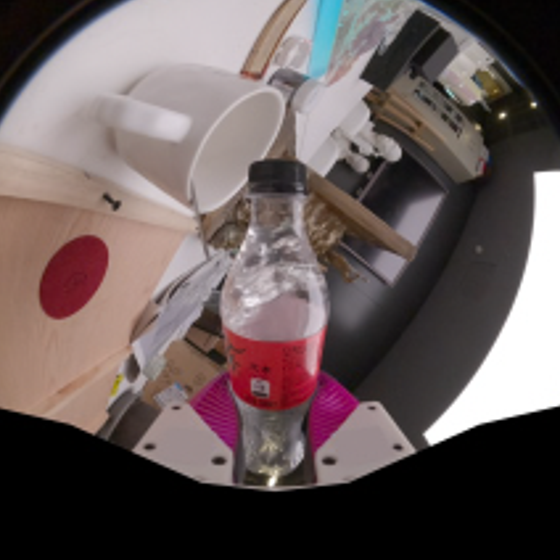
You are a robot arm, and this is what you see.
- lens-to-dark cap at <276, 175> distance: 0.087 m
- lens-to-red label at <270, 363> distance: 0.093 m
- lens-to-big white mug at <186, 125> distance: 0.074 m
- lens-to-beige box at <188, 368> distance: 0.786 m
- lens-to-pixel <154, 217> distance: 0.200 m
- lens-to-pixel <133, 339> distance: 0.357 m
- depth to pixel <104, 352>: 0.272 m
